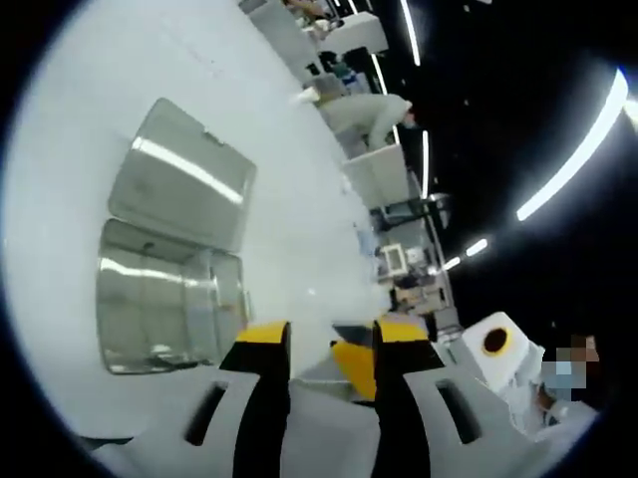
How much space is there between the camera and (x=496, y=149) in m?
2.266

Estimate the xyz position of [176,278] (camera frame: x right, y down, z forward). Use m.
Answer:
(-0.162, 0.050, 0.184)

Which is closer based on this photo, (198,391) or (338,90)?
(198,391)

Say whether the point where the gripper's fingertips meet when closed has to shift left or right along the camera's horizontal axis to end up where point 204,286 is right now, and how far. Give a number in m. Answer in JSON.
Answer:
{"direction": "left", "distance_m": 0.125}

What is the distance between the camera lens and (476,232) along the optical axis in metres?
3.778

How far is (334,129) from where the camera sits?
54.53 inches

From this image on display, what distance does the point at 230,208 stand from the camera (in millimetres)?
235

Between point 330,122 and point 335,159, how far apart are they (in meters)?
0.428

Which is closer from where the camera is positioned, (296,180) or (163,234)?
(163,234)

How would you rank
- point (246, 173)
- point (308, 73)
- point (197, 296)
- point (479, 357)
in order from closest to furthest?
point (479, 357) → point (197, 296) → point (246, 173) → point (308, 73)

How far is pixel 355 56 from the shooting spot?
267.3cm

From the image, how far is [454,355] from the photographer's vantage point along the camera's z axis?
0.148 metres

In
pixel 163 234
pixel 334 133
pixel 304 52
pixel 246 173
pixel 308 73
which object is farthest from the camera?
pixel 308 73

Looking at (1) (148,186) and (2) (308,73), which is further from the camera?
(2) (308,73)

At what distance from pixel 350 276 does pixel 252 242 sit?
516mm

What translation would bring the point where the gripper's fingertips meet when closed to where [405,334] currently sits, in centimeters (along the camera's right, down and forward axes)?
(3.9, -0.2, -3.7)

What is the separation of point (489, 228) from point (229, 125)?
438.8 centimetres

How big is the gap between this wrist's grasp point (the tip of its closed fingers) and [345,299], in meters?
0.564

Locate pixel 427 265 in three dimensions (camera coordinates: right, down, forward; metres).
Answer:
(2.574, 0.861, 4.989)

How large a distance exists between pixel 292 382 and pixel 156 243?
30.1cm

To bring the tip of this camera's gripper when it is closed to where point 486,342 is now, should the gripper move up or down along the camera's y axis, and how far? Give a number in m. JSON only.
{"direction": "down", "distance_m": 0.044}

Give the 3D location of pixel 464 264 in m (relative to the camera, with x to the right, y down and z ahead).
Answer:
(3.506, 0.832, 4.577)

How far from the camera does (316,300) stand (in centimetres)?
47.7

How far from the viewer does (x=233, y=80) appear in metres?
0.372

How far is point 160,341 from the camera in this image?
138 millimetres

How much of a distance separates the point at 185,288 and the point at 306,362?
275mm
